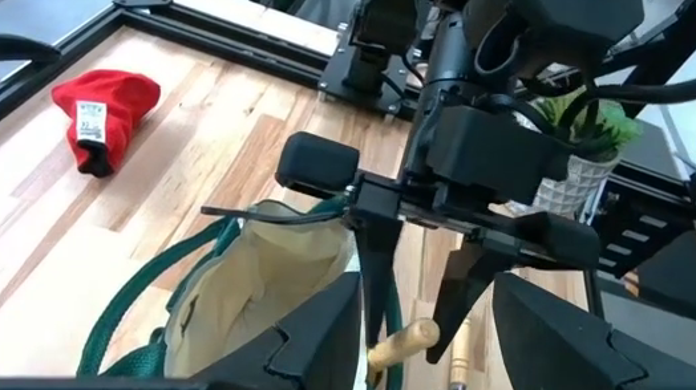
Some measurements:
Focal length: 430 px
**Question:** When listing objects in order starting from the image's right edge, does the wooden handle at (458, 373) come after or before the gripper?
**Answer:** before

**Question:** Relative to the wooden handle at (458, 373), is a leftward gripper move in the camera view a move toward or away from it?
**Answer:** away from

